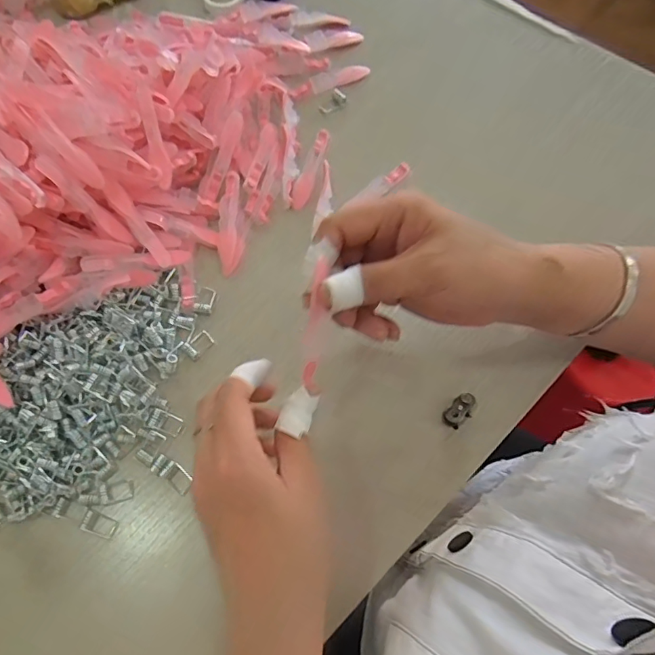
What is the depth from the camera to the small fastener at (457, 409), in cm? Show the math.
Opposite edges: (473, 394), (446, 426)
Actual size across the line of sight ≈ 2.8 cm
Size in the image = √((473 - 446)² + (426 - 394)²) = 42 px
Focal length ≈ 490 px
Distance from the camera = focal length · actual size / size in the image = 490 · 2.8 / 42 = 32.7 cm
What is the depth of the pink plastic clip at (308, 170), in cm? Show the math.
Opposite edges: (324, 129), (294, 210)
Actual size across the line of sight ≈ 7.2 cm
Size in the image = √((324 - 294)² + (210 - 129)²) = 86 px
Distance from the camera = focal length · actual size / size in the image = 490 · 7.2 / 86 = 41.0 cm
